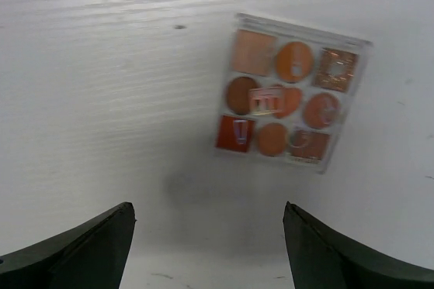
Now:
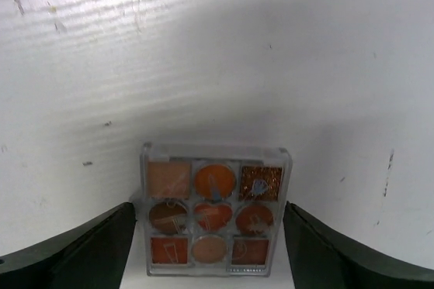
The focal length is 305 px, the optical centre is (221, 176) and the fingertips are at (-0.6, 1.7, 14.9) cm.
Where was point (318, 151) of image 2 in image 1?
[394, 46]
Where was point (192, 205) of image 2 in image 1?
[267, 85]
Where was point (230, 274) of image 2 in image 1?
[287, 162]
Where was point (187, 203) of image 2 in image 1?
[263, 81]
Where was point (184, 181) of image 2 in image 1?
[266, 56]
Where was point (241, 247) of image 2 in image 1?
[303, 138]
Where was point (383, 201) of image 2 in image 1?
out of view
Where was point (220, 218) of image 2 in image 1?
[290, 103]
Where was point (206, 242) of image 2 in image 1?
[271, 130]
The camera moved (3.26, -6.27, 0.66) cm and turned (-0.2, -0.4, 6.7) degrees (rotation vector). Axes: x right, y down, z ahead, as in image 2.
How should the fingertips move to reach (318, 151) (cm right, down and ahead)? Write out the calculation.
Match in image 1: (394, 46)
Lens distortion: small
Corrected for the turn = (394, 46) rotated by (0.2, 0.4, -6.7) degrees = (381, 25)
Shift in y = 25 - 151 = -126 px
Pixels from centre = 25 - 176 = -151 px
Depth = (focal length * move down - pixels from centre * move ahead) / shift = (305 * (-6.27) - (-151) * 0.66) / (-126) = (-1912.35 - (-99.66)) / (-126) = -1812.69 / (-126) = 14.4 cm
Right of the camera = (x - centre x) * depth / focal length = (318 - 221) * 14.4 / 305 = 4.6 cm
Down from the camera = (y - centre y) * depth / focal length = (151 - 176) * 14.4 / 305 = -1.2 cm
Offset = (right, down, depth) - fingertips = (4.6, -1.2, 14.4) - (-0.6, 1.7, 14.9) = (5.2, -2.9, -0.5) cm
Between the fingers? no
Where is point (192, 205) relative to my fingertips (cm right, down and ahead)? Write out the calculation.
Match in image 1: (267, 85)
Lens distortion: small
Corrected for the turn = (267, 85) rotated by (0.2, 0.4, -6.7) degrees = (258, 79)
Shift in y = 79 - 205 = -126 px
Pixels from centre = 79 - 176 = -97 px
Depth = (focal length * move down - pixels from centre * move ahead) / shift = (305 * (-6.27) - (-97) * 0.66) / (-126) = (-1912.35 - (-64.02)) / (-126) = -1848.33 / (-126) = 14.7 cm
Right of the camera = (x - centre x) * depth / focal length = (192 - 221) * 14.7 / 305 = -1.4 cm
Down from the camera = (y - centre y) * depth / focal length = (205 - 176) * 14.7 / 305 = 1.4 cm
Offset = (right, down, depth) - fingertips = (-1.4, 1.4, 14.7) - (-0.6, 1.7, 14.9) = (-0.8, -0.3, -0.2) cm
Between the fingers? yes
